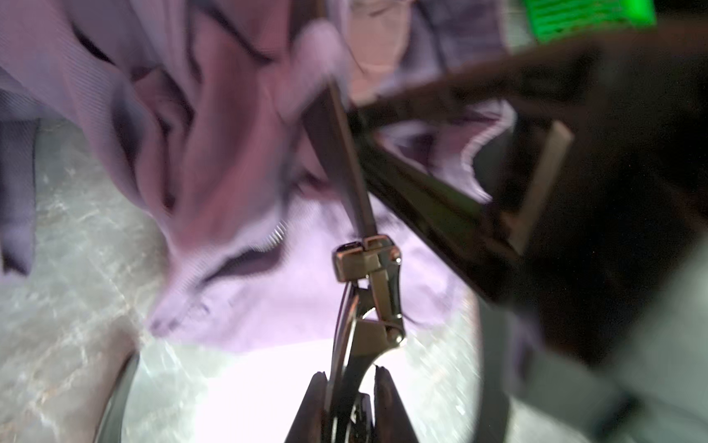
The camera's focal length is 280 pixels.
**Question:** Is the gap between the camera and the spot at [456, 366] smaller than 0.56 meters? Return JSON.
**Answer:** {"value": true}

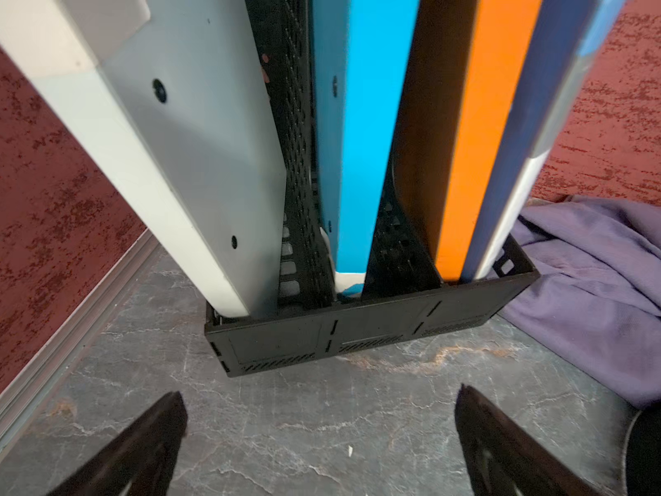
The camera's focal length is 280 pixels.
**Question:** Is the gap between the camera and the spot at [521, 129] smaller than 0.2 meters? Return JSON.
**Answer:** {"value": true}

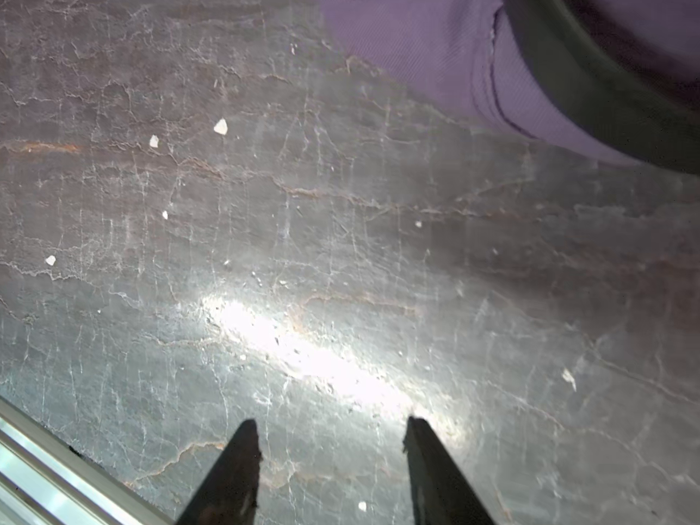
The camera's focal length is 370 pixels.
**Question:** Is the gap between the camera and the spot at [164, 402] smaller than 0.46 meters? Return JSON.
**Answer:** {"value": true}

